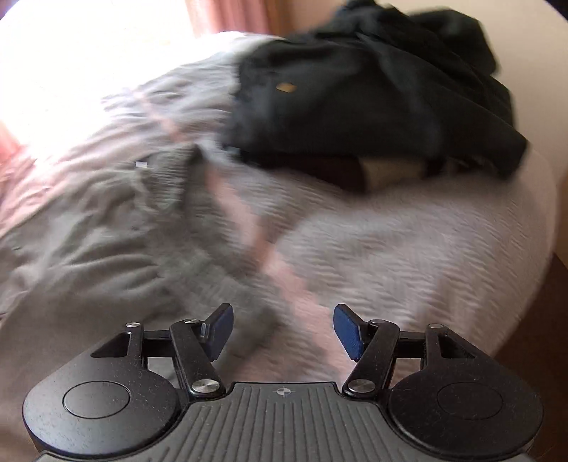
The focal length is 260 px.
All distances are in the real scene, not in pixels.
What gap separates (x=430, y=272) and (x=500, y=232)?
121mm

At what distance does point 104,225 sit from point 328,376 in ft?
1.054

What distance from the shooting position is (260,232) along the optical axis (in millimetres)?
286

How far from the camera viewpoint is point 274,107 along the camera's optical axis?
0.280 meters

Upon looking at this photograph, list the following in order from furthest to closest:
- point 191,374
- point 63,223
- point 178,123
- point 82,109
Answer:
point 82,109 → point 178,123 → point 63,223 → point 191,374

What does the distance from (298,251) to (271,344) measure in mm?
96

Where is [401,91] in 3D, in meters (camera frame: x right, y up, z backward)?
(0.127, 0.171, -0.231)

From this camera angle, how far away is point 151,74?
760 millimetres

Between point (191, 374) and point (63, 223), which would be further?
point (63, 223)

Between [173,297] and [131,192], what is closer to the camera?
[173,297]

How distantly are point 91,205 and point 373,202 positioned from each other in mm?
403

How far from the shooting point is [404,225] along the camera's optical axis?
244 mm

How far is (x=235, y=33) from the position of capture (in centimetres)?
83.5

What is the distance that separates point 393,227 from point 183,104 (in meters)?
0.564

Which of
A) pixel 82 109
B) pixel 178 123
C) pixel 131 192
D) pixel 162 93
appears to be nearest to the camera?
pixel 131 192

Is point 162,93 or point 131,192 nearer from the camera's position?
point 131,192

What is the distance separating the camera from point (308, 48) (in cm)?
29.4

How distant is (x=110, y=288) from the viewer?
232 mm

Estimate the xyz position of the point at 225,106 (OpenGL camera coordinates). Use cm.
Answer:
(-12.3, 29.1, -47.7)

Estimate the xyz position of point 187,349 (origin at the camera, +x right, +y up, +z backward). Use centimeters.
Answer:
(-3.1, -3.2, -7.4)

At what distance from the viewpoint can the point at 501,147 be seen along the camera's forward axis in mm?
223

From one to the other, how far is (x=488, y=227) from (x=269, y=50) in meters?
0.386

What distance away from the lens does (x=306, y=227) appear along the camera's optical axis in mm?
279
